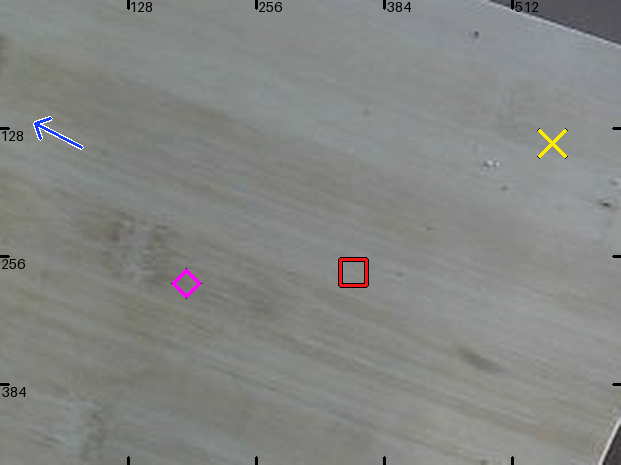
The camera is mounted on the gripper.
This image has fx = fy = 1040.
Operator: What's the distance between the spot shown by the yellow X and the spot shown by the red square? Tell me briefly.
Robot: ~7.0 cm
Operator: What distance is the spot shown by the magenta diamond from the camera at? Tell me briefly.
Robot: Roughly 32.3 cm from the viewpoint.
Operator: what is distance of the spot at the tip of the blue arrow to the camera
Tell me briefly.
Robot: Approximately 33.4 cm.
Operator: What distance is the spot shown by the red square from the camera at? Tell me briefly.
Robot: About 31.3 cm from the camera.
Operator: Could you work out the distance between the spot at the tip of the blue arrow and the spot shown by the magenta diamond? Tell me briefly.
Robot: Best guess: 6.6 cm.
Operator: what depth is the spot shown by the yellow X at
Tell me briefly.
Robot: Around 30.3 cm.
